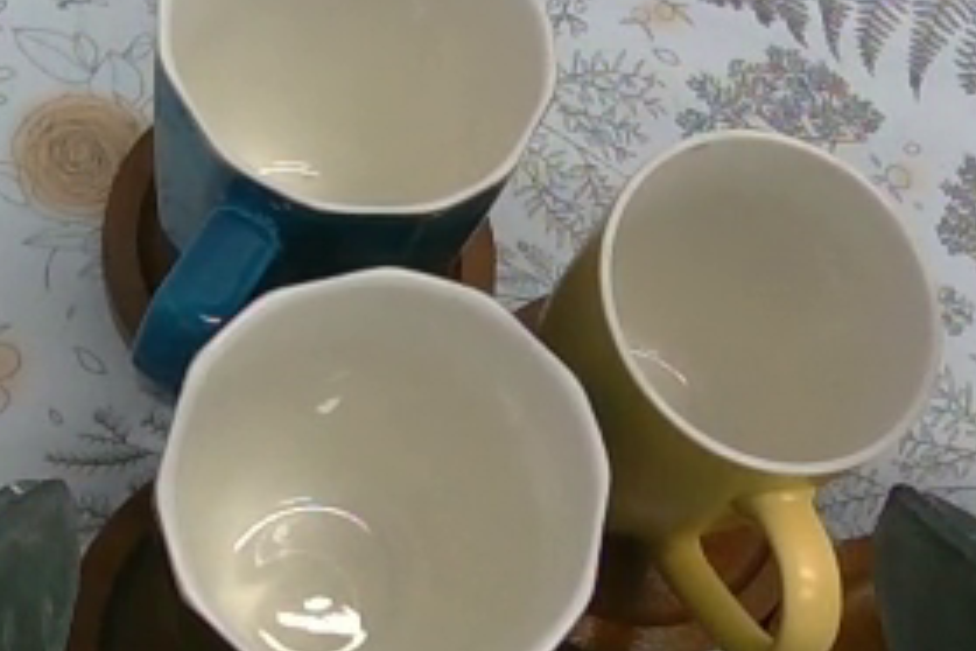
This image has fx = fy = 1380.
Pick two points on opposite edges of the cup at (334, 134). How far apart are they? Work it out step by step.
Physical size ≈ 7.5 cm
Opposite edges: (154, 121), (524, 148)
Apparent size = sqrt((524 - 154)^2 + (148 - 121)^2) = 371 px
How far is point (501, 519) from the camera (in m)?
0.284
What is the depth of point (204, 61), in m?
0.292
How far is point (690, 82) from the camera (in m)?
0.449
